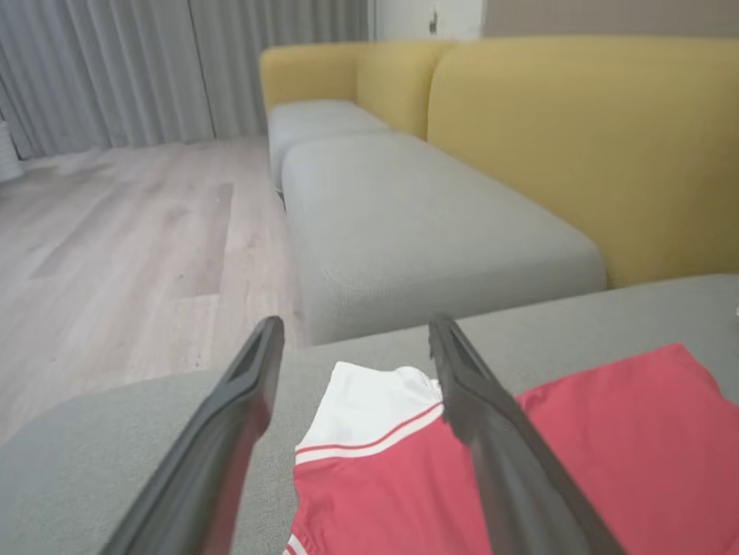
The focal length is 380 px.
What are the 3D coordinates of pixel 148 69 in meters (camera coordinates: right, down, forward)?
(-1.774, -1.675, 2.963)

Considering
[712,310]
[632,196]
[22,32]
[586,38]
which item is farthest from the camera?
[22,32]

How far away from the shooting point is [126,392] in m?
0.408

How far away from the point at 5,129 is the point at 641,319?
348.5 cm

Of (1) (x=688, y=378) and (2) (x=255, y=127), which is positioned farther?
(2) (x=255, y=127)

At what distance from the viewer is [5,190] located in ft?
7.425

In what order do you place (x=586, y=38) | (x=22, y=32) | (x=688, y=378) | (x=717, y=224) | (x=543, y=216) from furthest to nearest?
1. (x=22, y=32)
2. (x=586, y=38)
3. (x=543, y=216)
4. (x=717, y=224)
5. (x=688, y=378)

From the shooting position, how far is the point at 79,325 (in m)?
1.067

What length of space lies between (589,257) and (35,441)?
87.1 cm

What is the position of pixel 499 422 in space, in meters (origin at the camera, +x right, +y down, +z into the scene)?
(0.024, 0.027, 0.070)

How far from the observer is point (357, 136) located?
1457 mm

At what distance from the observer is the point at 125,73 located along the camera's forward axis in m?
2.938

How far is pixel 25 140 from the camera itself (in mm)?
2950

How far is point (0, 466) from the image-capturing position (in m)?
0.324

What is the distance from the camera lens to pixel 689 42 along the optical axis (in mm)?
673

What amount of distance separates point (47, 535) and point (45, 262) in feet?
5.175

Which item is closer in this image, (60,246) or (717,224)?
(717,224)

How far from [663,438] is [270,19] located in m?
3.689

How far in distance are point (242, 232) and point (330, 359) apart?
1318 millimetres

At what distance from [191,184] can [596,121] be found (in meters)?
2.104

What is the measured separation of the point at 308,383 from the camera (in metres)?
0.399

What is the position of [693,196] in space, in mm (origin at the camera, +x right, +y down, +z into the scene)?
(535, -134, 628)

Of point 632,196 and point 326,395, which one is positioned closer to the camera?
point 326,395
